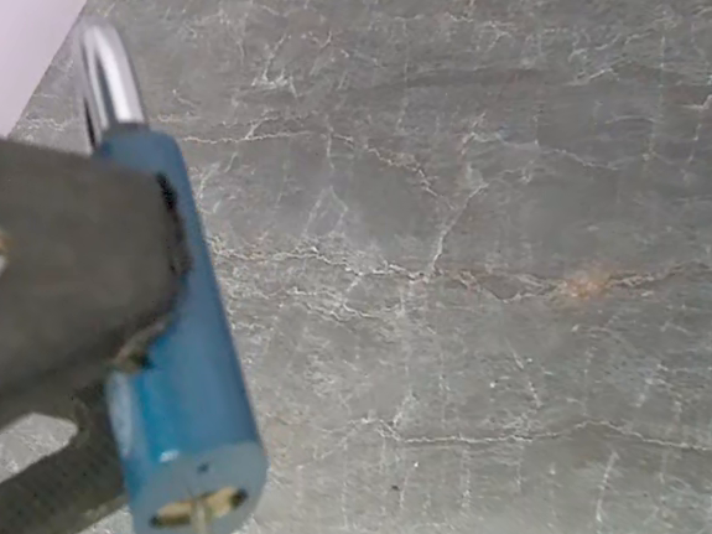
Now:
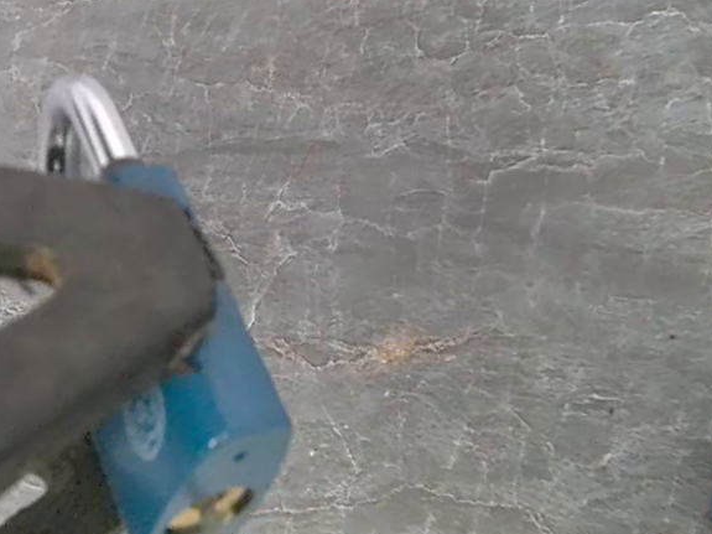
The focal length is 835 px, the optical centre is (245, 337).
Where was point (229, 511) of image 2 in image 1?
moved
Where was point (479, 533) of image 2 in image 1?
[667, 474]
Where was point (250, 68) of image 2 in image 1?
out of view
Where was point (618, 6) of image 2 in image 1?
out of view
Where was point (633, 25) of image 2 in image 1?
out of view
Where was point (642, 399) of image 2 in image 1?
out of view
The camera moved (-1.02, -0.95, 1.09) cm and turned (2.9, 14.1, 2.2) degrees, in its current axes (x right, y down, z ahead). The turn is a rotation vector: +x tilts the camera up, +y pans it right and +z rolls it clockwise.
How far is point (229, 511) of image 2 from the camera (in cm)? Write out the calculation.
Same point in image 1: it moved, so can't triangulate
Depth: about 10.0 cm
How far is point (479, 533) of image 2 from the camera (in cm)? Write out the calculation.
Same point in image 1: (667, 474)
Lens distortion: small, but non-square pixels can throw off triangulation
Depth: about 27.6 cm
